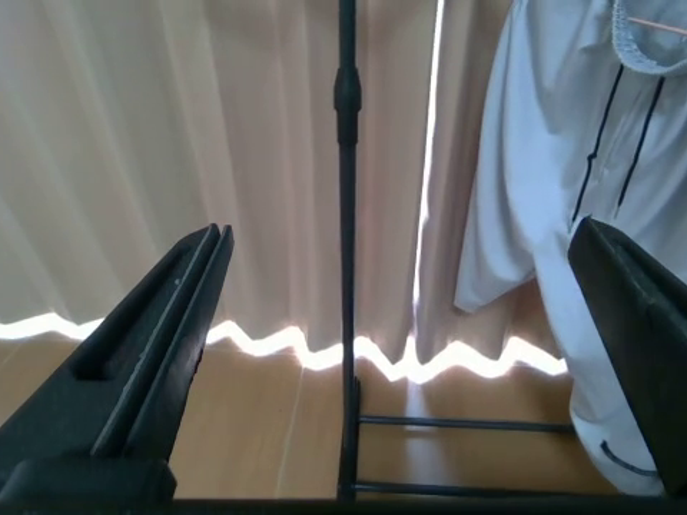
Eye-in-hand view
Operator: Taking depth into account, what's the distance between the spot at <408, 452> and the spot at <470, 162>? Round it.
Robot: 0.52 m or so.
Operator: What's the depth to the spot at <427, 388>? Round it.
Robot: It's 0.93 m away.
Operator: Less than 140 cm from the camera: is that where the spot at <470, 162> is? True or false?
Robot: true
